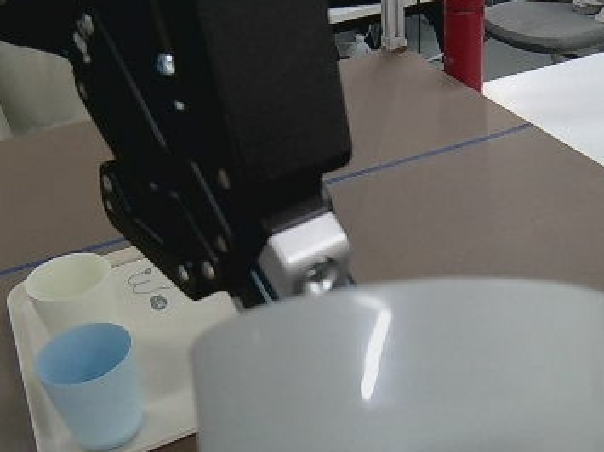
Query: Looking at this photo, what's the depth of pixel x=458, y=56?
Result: 127.0cm
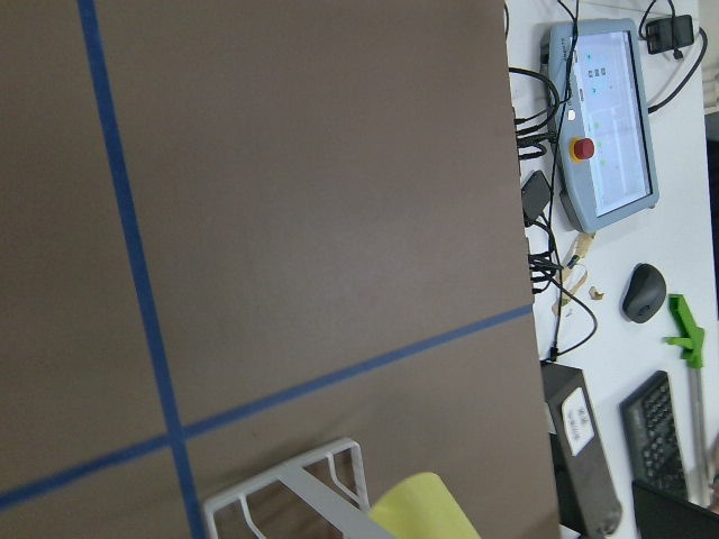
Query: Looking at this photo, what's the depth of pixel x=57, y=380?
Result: 33.0cm
